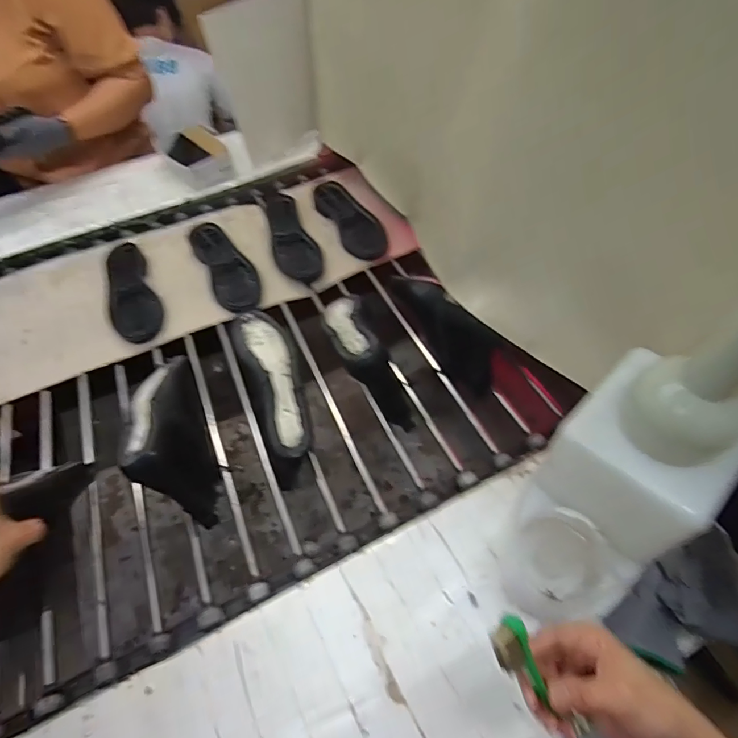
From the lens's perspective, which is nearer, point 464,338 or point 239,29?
point 464,338

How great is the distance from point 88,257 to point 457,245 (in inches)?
28.50

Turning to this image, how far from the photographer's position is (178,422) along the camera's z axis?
588 mm

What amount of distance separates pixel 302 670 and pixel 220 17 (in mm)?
1068

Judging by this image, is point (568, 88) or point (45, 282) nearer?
point (568, 88)

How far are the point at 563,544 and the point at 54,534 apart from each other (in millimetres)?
601

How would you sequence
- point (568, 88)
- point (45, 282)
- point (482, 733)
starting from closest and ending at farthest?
point (482, 733) → point (568, 88) → point (45, 282)

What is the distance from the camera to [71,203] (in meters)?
0.949

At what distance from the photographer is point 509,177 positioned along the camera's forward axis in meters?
0.549

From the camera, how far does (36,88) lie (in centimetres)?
95.7

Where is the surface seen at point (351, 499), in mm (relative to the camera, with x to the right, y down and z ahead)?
(-28, 212, 727)

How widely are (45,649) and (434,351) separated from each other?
2.029 feet

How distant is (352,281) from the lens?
842mm

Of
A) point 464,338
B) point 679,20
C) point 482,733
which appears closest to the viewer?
point 679,20

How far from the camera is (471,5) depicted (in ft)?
1.709

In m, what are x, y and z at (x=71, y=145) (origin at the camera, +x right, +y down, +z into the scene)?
(-0.676, -0.508, 1.005)

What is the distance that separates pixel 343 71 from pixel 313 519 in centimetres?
83.1

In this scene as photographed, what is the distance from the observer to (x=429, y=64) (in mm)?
620

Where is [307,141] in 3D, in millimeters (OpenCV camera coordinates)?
(-144, -534, 1034)

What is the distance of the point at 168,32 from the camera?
66.71 inches

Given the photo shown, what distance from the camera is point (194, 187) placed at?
973 mm

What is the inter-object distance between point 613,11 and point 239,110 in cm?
77.9

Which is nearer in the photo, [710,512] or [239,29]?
[710,512]
